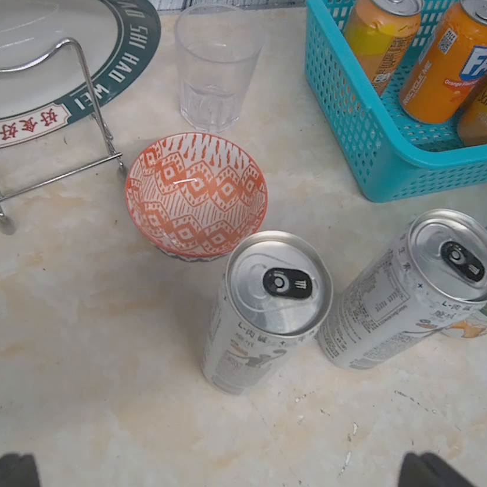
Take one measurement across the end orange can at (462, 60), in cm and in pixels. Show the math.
Physical size ≈ 5.9 cm
Edges: (432, 39), (483, 76)
Apparent size = sqrt((483 - 432)^2 + (76 - 39)^2) = 63 px
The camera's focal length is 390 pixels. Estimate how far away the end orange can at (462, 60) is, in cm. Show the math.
Depth = focal length * physical size / apparent size = 390 * 5.9 / 63 = 36.5 cm
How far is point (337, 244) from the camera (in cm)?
37.3
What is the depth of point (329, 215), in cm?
38.8
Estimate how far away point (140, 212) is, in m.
0.33
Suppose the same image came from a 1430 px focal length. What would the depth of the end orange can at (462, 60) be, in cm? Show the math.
Depth = focal length * physical size / apparent size = 1430 * 5.9 / 63 = 133.9 cm
